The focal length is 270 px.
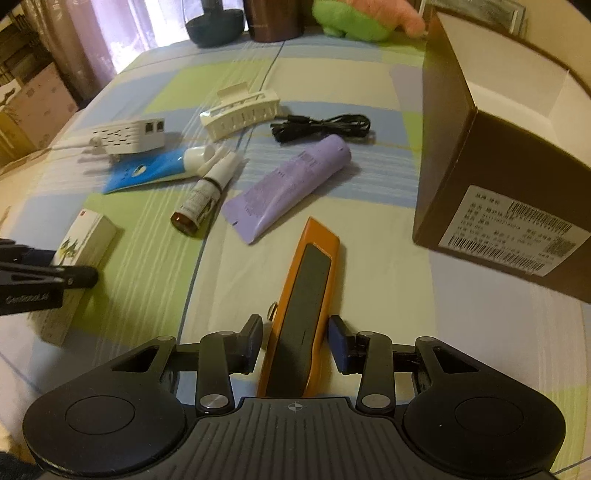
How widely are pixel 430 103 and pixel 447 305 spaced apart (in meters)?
0.190

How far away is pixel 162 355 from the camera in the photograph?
0.076m

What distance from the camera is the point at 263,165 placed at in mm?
243

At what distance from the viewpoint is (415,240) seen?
0.189 metres

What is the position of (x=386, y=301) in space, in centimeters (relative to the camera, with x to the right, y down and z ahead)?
(6.1, 3.0, 17.5)

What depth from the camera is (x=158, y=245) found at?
213 mm

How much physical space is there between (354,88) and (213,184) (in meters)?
0.227

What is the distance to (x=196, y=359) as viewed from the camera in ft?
0.279

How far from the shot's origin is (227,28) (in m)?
0.393

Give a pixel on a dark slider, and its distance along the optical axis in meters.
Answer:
[304,295], 0.144 meters

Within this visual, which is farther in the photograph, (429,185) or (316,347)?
(429,185)

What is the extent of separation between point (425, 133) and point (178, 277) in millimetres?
257

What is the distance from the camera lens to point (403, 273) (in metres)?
0.183

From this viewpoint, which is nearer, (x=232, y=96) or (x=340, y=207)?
(x=340, y=207)

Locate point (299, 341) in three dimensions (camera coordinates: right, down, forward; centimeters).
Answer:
(0.3, 4.2, 13.1)

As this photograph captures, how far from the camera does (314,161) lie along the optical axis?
0.204m

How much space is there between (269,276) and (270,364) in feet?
0.256
